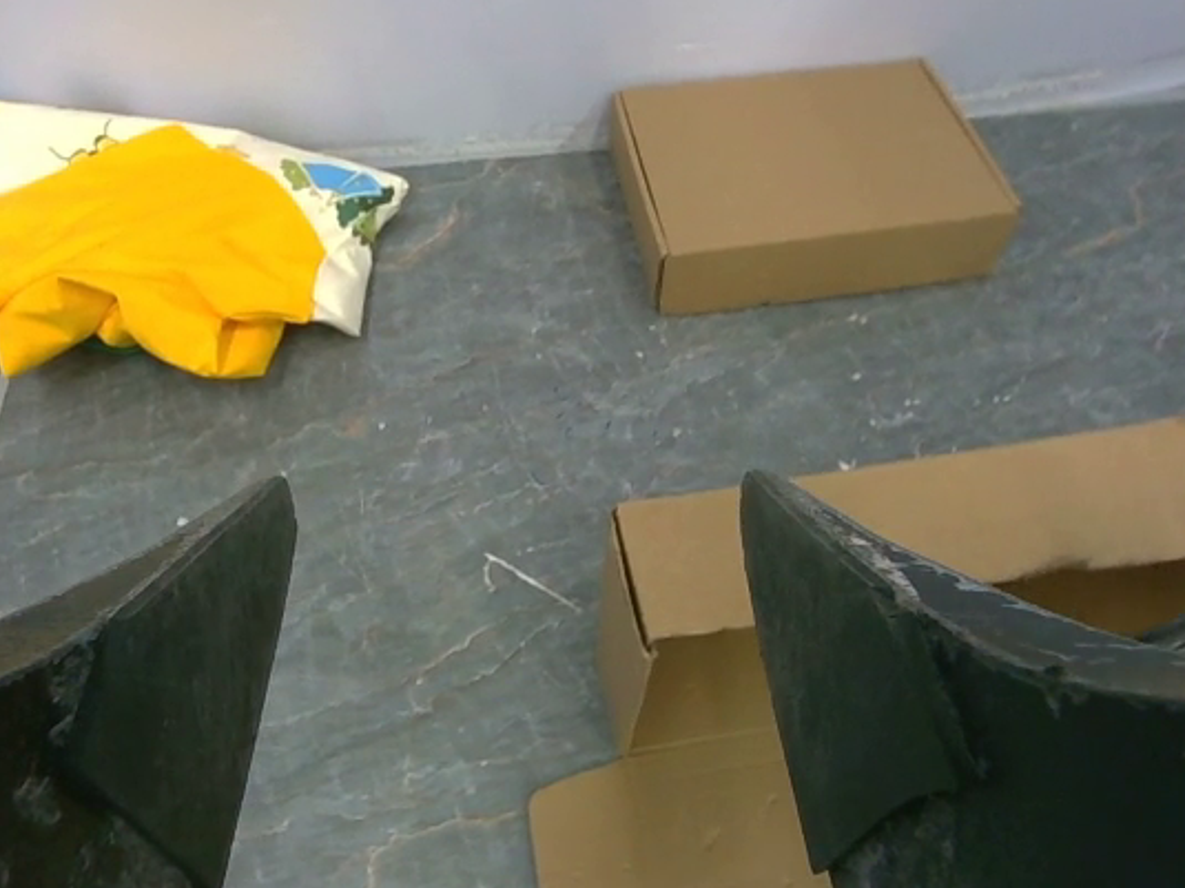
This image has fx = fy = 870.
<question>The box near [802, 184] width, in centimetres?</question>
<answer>26.8 cm</answer>
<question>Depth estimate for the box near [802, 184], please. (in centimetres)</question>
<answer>62.6 cm</answer>
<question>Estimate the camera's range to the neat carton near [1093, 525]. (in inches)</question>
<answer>13.5 in</answer>
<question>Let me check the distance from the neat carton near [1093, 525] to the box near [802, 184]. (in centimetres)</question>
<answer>34.7 cm</answer>
